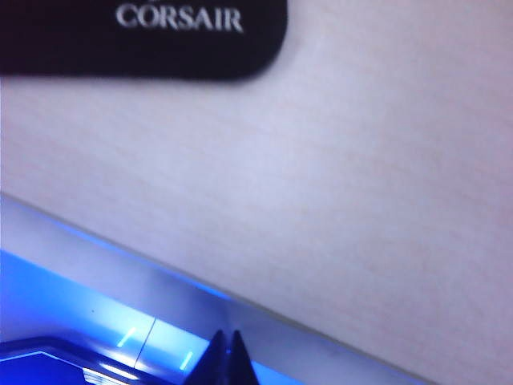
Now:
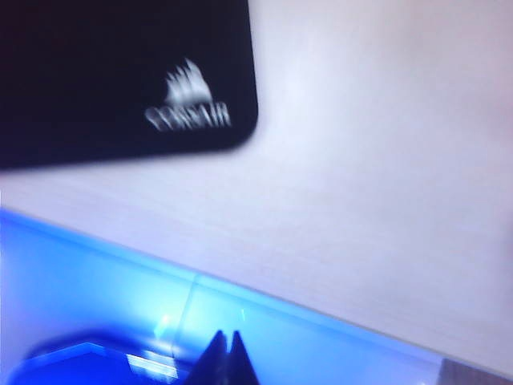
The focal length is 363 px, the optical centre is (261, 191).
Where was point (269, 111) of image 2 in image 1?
[302, 31]
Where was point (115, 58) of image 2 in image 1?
out of view
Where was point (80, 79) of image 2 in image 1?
out of view
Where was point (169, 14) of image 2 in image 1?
out of view
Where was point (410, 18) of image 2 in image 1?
out of view
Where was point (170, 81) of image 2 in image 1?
out of view
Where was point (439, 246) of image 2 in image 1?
out of view
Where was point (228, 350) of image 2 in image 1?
on the gripper
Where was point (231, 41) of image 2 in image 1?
out of view
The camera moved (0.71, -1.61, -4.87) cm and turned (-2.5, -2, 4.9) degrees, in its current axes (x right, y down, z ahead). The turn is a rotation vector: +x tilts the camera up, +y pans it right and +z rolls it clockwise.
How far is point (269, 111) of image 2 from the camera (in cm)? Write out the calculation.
Match in image 1: (302, 31)
Lens distortion: small
Without the rotation = (302, 31) rotated by (2.5, 2, -4.9) degrees = (301, 7)
Parallax in y = 7 − 111 = -104 px
Pixels from centre = 7 − 191 = -184 px
Depth = (focal length × move down − pixels from centre × move ahead) ÷ parallax = (363 × (-1.61) − (-184) × (-4.87)) ÷ (-104) = (-584.43 − 896.08) ÷ (-104) = -1480.51 ÷ (-104) = 14.2 cm
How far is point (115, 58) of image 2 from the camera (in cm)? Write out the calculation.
Match in image 1: out of view, so can't triangulate
Depth by eye ≈ 14.1 cm
